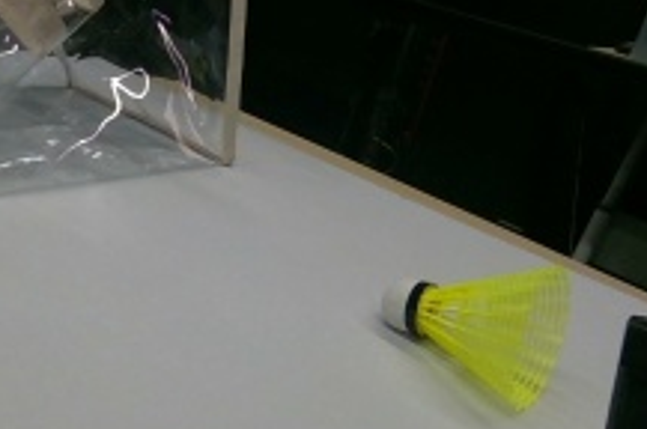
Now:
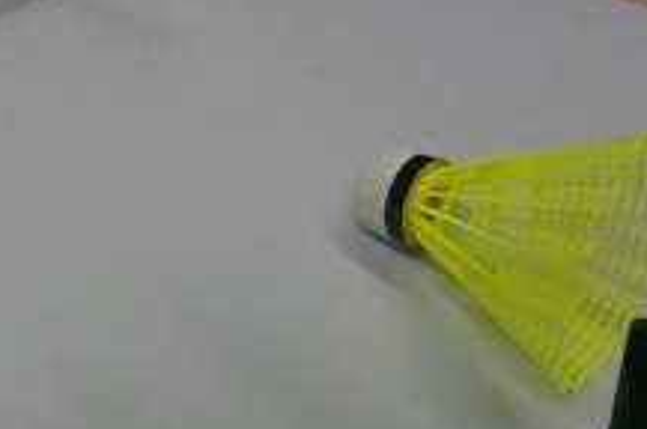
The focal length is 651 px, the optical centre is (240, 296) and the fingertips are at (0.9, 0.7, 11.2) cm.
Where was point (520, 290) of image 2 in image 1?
[486, 359]
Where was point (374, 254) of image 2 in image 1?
[395, 338]
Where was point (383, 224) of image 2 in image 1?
[402, 320]
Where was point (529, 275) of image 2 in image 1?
[490, 351]
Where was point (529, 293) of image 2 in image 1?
[491, 360]
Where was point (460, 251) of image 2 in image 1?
[449, 337]
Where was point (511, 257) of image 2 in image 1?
[479, 341]
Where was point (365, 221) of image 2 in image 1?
[389, 320]
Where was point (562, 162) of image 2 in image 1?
[501, 288]
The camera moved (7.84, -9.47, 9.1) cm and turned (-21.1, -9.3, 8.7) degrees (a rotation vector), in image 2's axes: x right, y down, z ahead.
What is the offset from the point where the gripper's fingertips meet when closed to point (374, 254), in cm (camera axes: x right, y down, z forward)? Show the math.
Match in image 1: (395, 338)
Lens distortion: small
Corrected for the turn = (395, 338) rotated by (21.1, 9.3, -8.7) degrees = (511, 51)
Parallax in y = 51 − 254 = -203 px
Pixels from centre = 51 − 296 = -245 px
Depth = (focal length × move down − pixels from centre × move ahead) / parallax = (651 × (-9.47) − (-245) × 9.1) / (-203) = (-6164.97 − (-2229.5)) / (-203) = -3935.47 / (-203) = 19.4 cm
Right of the camera = (x − centre x) × depth / focal length = (374 − 240) × 19.4 / 651 = 4.0 cm
Down from the camera = (y − centre y) × depth / focal length = (254 − 296) × 19.4 / 651 = -1.3 cm
From the fingertips = (right, down, depth) − fingertips = (4.0, -1.3, 19.4) − (0.9, 0.7, 11.2) = (3.1, -2.0, 8.2) cm
If I closed now, would that point be between the fingertips? no
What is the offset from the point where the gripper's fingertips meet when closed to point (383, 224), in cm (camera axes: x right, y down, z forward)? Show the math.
Match in image 1: (402, 320)
Lens distortion: small
Corrected for the turn = (402, 320) rotated by (21.1, 9.3, -8.7) degrees = (518, 28)
Parallax in y = 28 − 224 = -196 px
Pixels from centre = 28 − 296 = -268 px
Depth = (focal length × move down − pixels from centre × move ahead) / parallax = (651 × (-9.47) − (-268) × 9.1) / (-196) = (-6164.97 − (-2438.8)) / (-196) = -3726.17 / (-196) = 19.0 cm
Right of the camera = (x − centre x) × depth / focal length = (383 − 240) × 19.0 / 651 = 4.2 cm
Down from the camera = (y − centre y) × depth / focal length = (224 − 296) × 19.0 / 651 = -2.1 cm
From the fingertips = (right, down, depth) − fingertips = (4.2, -2.1, 19.0) − (0.9, 0.7, 11.2) = (3.3, -2.8, 7.8) cm
If I closed now, would that point be between the fingertips? no
